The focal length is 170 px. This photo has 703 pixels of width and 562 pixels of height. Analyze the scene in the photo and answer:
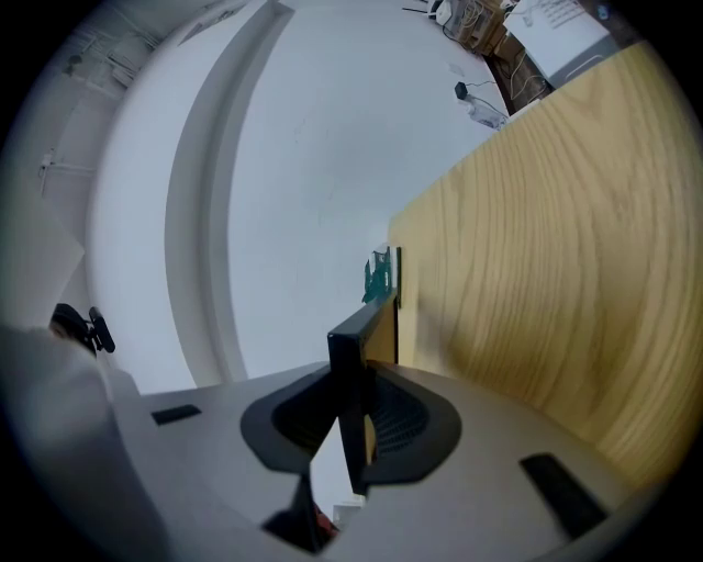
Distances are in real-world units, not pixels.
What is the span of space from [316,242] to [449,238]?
0.429 m

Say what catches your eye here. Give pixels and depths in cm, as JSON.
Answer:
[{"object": "green tissue pack", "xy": [377, 273], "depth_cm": 45.6}]

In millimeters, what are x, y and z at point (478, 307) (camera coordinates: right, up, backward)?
(130, -29, -149)

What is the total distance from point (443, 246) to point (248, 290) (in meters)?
0.632

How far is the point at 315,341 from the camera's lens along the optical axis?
1.968 ft

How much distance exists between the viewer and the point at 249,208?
0.513 meters

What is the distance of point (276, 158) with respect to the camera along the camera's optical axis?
48.6 cm

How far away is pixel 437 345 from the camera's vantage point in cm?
23.0

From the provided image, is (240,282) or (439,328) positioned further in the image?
(240,282)

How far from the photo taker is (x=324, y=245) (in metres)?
0.542

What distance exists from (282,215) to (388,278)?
1.347ft

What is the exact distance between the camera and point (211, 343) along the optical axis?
592mm

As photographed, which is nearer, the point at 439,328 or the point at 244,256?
the point at 439,328

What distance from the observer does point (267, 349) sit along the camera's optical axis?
60.4cm

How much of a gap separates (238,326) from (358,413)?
2.284 ft

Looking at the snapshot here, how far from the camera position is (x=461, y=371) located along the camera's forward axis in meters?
0.165

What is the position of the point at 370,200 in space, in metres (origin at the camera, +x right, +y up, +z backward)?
(0.055, 0.267, -0.520)

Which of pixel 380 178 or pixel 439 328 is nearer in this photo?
pixel 439 328
